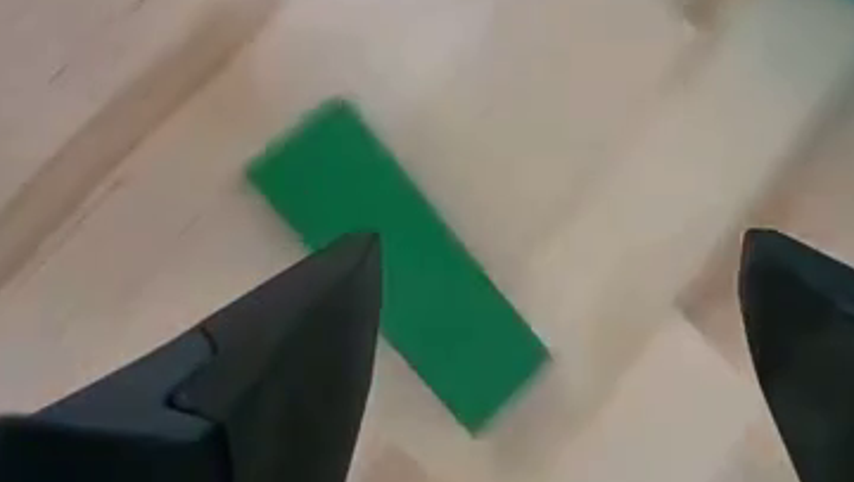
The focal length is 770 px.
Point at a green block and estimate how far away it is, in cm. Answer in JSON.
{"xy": [402, 259], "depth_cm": 16.7}
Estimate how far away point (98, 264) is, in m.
0.15
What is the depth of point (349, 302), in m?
0.09
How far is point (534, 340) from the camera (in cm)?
17.7
